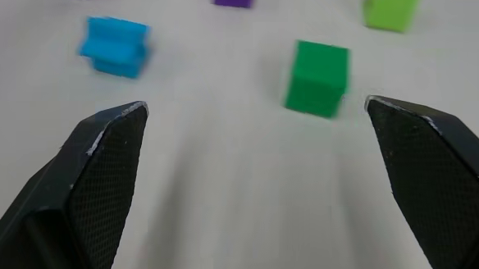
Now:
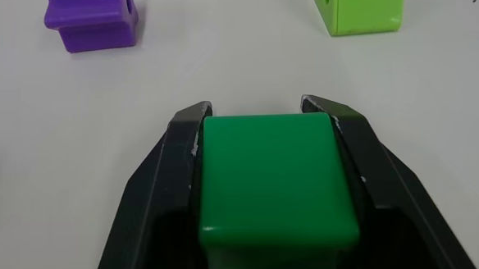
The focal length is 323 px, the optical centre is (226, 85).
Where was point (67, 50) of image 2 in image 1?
[214, 2]
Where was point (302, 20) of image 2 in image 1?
[350, 14]
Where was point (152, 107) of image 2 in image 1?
[259, 41]
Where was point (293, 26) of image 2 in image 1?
[343, 17]
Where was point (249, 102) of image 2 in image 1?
hidden
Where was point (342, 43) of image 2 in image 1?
[370, 32]
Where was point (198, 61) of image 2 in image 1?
[285, 24]
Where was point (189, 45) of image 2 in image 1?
[280, 14]
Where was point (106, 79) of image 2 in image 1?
[234, 22]
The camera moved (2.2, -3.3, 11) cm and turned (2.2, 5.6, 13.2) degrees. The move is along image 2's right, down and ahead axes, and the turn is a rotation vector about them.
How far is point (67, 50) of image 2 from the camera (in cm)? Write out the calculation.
In image 1: (214, 2)
Lens distortion: small
With the camera's turn undone = (214, 2) rotated by (-2.2, -5.6, -13.2) degrees = (165, 23)
Parallax in x = 165 - 67 = 98 px
Pixels from centre = 165 - 226 = -61 px
Depth = (focal length * move right - pixels from centre * move ahead) / parallax = (323 * 2.2 - (-61) * 11) / 98 = (710.6 - (-671)) / 98 = 1381.6 / 98 = 14.1 cm
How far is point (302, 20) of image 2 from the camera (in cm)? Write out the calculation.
In image 1: (350, 14)
Lens distortion: small
With the camera's turn undone = (350, 14) rotated by (-2.2, -5.6, -13.2) degrees = (297, 7)
Parallax in y = 7 - 20 = -13 px
Pixels from centre = 7 - 85 = -78 px
Depth = (focal length * move down - pixels from centre * move ahead) / parallax = (323 * (-3.3) - (-78) * 11) / (-13) = (-1065.9 - (-858)) / (-13) = -207.9 / (-13) = 16.0 cm
